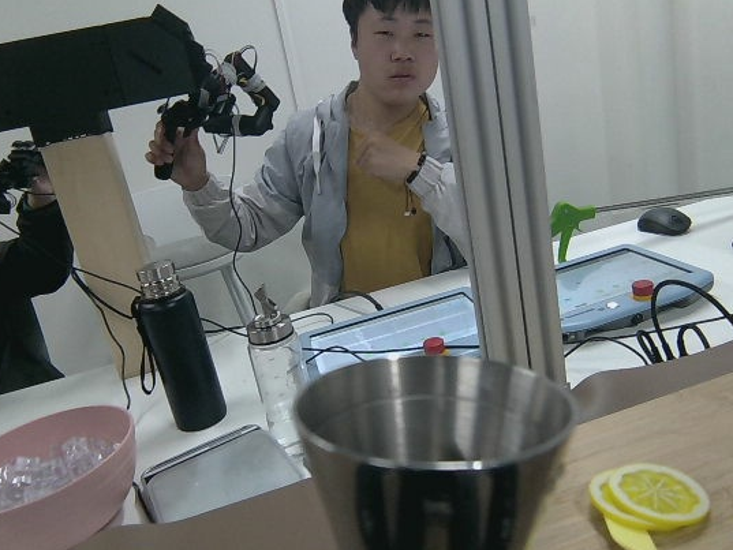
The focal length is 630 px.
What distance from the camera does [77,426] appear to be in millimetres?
752

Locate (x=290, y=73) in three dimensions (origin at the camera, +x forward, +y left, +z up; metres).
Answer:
(2.284, 0.274, 0.727)

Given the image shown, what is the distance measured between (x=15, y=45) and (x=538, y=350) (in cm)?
85.0

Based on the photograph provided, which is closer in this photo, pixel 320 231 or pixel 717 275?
pixel 717 275

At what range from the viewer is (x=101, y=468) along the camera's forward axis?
2.053ft

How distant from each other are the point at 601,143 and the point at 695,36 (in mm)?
590

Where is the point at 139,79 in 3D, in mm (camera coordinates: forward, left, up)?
(964, 343, 296)

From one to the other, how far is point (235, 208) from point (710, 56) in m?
1.819

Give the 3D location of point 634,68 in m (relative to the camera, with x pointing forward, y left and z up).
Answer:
(2.496, -1.058, 0.816)

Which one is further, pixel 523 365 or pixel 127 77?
pixel 127 77

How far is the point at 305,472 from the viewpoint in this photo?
683mm

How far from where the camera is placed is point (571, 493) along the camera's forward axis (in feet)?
1.372

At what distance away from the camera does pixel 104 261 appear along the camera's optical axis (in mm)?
1012

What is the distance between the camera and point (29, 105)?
0.938 metres

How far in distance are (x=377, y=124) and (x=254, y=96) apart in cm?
28.2

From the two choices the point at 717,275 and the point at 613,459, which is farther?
the point at 717,275

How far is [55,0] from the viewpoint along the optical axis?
203.9 cm

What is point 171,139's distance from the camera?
1.050 m

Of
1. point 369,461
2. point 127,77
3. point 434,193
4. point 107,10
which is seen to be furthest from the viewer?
point 107,10

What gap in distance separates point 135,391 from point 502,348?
2.319 feet

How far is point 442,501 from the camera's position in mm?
172

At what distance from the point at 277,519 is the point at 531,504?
334 mm

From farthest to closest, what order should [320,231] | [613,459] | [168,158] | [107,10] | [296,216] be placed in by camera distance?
1. [107,10]
2. [296,216]
3. [320,231]
4. [168,158]
5. [613,459]
